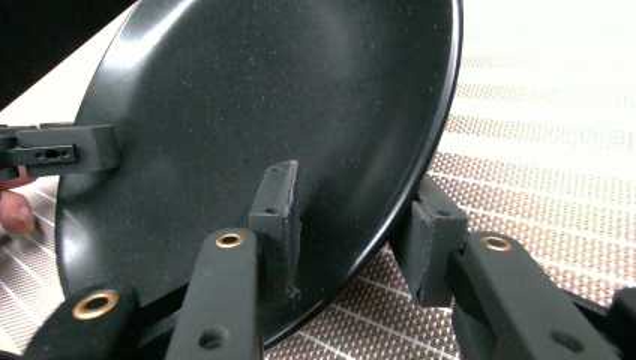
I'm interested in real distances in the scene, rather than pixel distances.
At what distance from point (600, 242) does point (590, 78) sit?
7.8 centimetres

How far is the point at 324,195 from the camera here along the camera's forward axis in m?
0.103

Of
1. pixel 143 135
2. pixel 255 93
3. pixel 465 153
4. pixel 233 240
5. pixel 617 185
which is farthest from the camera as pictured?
pixel 143 135

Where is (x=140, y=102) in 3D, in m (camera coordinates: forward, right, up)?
(0.194, -0.106, 0.046)

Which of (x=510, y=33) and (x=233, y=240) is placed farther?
(x=510, y=33)

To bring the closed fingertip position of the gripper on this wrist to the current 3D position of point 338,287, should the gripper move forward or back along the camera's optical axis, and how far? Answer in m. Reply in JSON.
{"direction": "back", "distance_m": 0.034}

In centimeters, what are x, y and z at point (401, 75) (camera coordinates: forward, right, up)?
(9.7, 2.5, 3.1)

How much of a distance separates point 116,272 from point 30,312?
69 mm

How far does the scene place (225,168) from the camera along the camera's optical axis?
149 millimetres

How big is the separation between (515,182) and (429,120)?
6.2 cm

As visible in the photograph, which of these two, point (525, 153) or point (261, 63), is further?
point (261, 63)

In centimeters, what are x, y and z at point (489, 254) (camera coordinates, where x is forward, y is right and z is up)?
(6.5, 3.5, -1.5)

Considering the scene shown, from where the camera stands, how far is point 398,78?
0.098 metres

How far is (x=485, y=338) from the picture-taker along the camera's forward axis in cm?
6.2

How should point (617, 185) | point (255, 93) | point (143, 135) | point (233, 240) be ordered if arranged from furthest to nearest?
point (143, 135), point (255, 93), point (617, 185), point (233, 240)

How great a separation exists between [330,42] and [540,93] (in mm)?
94

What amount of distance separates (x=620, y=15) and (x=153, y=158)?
0.241 m

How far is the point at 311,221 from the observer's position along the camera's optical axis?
10.1cm

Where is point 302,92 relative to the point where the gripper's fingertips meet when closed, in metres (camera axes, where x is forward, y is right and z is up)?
(0.027, -0.015, 0.044)

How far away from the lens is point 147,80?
19.6 centimetres

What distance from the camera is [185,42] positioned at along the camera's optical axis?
19.3 centimetres

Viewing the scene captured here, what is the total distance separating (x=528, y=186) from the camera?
118mm

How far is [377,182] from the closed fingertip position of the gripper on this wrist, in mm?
24

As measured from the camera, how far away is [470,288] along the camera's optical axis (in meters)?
0.066

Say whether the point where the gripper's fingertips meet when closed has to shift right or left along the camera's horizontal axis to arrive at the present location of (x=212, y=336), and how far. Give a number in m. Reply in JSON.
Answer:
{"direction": "left", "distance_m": 0.024}

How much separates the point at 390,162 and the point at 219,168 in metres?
0.090

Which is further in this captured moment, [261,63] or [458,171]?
[261,63]
